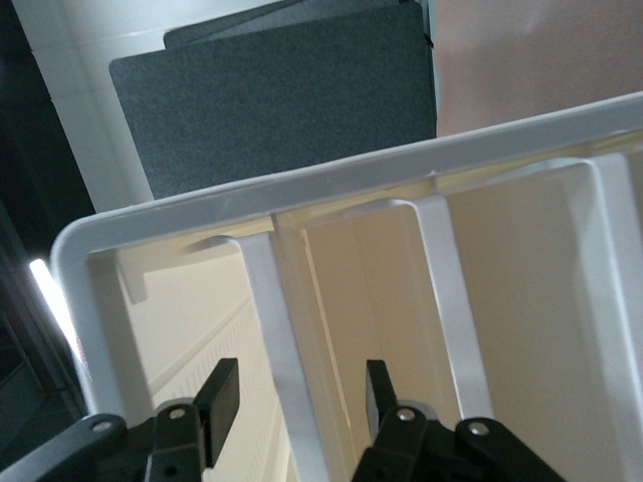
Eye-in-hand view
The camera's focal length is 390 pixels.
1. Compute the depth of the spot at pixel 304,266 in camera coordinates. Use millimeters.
162 mm
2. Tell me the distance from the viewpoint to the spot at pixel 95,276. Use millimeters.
139 mm
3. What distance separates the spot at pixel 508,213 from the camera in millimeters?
201 mm
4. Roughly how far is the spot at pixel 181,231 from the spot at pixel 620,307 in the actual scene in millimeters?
169 mm
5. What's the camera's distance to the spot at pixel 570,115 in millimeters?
138 mm
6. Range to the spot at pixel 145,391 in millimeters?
154 mm
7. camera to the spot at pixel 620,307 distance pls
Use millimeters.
150 mm
